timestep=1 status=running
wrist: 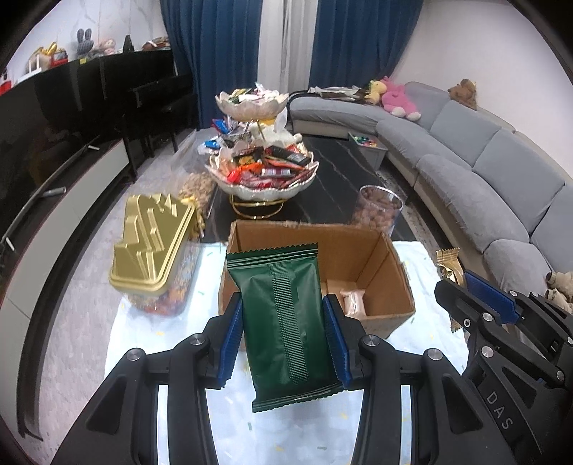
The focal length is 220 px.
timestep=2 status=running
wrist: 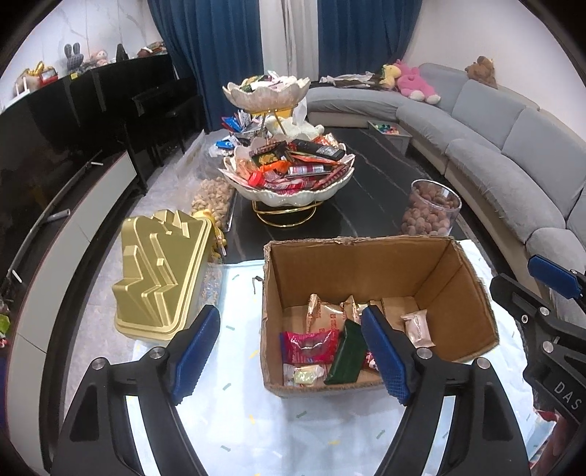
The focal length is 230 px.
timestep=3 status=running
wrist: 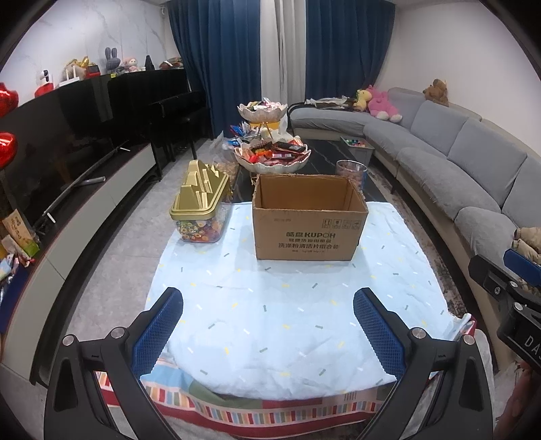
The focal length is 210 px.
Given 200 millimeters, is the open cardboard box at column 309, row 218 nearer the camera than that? no
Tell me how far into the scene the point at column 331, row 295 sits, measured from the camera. about 406 millimeters
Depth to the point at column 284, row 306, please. about 393 millimeters
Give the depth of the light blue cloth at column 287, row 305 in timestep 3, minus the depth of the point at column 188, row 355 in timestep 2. 322 millimeters
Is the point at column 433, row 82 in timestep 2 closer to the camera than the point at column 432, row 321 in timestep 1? no
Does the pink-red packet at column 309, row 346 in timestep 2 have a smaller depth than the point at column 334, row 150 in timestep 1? yes
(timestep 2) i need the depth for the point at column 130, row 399 about 229 millimeters
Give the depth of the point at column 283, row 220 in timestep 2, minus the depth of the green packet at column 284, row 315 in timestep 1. 371 millimeters
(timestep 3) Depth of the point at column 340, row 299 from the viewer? about 397 millimeters
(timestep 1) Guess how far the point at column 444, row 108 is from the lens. about 1327 millimeters
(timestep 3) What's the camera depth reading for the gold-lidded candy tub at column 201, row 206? about 473 millimeters
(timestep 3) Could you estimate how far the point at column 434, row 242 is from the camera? about 1006 millimeters
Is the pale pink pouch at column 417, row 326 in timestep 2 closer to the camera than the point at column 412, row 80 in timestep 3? yes
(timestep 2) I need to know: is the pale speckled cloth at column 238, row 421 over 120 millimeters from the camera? yes
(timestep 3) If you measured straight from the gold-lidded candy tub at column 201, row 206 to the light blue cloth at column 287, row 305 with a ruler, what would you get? about 294 millimeters
